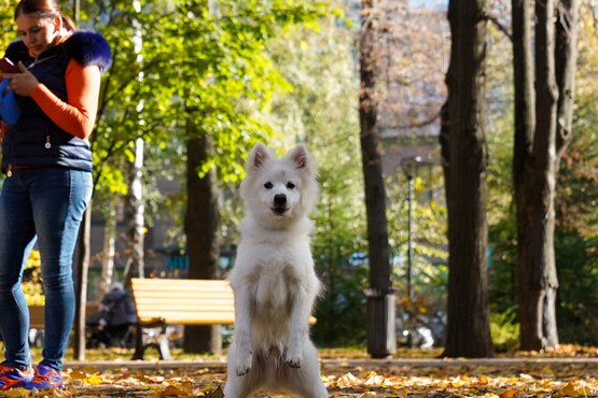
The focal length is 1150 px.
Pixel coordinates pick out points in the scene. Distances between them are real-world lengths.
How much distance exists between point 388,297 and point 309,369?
456 inches

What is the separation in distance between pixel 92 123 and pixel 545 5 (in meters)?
11.4

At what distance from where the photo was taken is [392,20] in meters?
26.2

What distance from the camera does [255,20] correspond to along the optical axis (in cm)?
1679

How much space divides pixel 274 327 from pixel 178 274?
43810 millimetres

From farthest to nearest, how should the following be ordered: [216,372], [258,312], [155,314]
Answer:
[155,314] → [216,372] → [258,312]

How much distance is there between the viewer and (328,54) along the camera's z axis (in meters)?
36.5

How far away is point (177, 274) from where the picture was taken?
48.9 m

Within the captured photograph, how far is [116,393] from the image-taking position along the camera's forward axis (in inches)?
305

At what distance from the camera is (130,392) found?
308 inches

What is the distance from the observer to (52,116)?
7202 millimetres

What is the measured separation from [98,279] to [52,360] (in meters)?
41.7

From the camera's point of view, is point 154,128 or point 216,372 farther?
point 154,128

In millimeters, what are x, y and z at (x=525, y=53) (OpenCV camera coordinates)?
(3401, -2192, 17752)

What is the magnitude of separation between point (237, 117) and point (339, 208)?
60.8 ft

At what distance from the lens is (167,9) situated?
20343mm

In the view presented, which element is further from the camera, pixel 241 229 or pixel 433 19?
pixel 433 19

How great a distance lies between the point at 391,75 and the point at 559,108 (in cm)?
852

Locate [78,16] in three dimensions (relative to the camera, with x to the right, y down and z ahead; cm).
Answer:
(-300, -248, 1568)

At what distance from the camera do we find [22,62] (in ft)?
24.6

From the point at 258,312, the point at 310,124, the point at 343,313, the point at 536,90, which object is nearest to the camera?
the point at 258,312

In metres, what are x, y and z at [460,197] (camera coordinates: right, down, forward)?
(2.00, -0.02, 14.47)

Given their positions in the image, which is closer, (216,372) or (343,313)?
(216,372)
